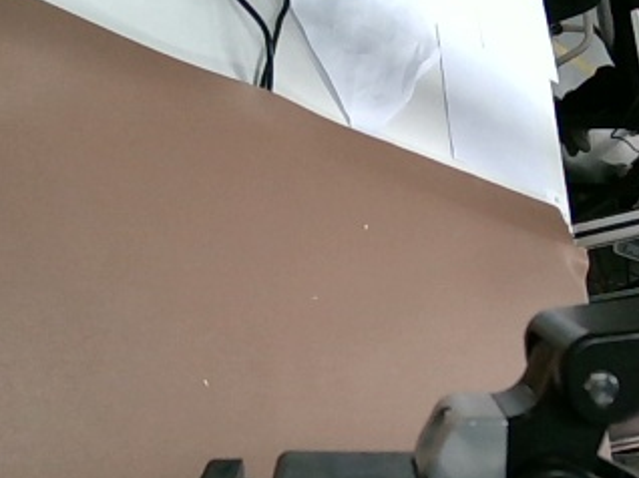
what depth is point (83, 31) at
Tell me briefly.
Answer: From the lens, point (83, 31) is about 621 millimeters away.
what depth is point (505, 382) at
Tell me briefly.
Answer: From the lens, point (505, 382) is about 1012 millimeters away.
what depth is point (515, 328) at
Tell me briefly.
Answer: From the lens, point (515, 328) is about 1065 millimeters away.
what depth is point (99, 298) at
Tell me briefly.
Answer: From the lens, point (99, 298) is about 583 millimeters away.
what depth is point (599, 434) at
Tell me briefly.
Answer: From the lens, point (599, 434) is about 118 millimeters away.
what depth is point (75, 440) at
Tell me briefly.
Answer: From the lens, point (75, 440) is about 543 millimeters away.
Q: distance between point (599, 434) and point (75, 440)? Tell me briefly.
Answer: A string stretched from point (599, 434) to point (75, 440) would measure 486 millimeters.
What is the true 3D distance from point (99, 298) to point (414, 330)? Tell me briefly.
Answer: The 3D distance between point (99, 298) and point (414, 330) comes to 407 millimeters.
